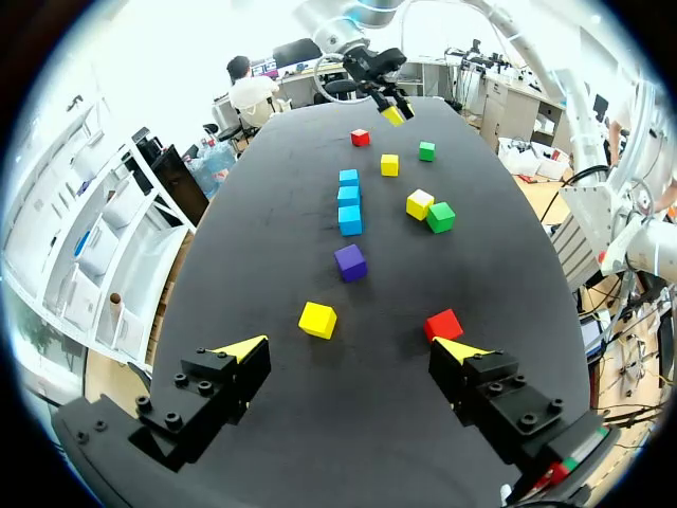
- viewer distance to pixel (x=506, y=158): 55.7 inches
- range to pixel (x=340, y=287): 11.1 inches
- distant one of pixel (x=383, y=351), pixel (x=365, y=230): pixel (x=365, y=230)
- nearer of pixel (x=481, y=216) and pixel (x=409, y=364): pixel (x=409, y=364)
